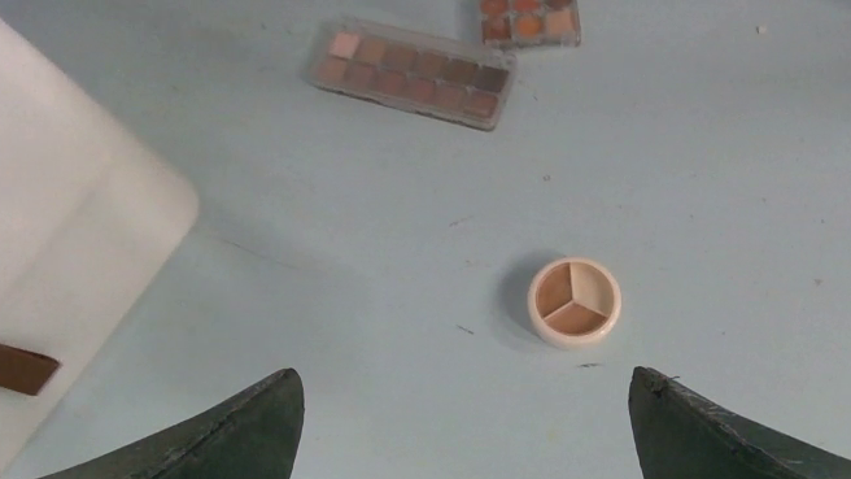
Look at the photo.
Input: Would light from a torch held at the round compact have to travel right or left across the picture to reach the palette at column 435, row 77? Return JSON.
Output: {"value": "left"}
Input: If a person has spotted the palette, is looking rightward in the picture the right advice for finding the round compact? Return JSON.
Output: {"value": "yes"}
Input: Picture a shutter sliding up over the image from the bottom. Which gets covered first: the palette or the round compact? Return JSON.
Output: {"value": "the round compact"}
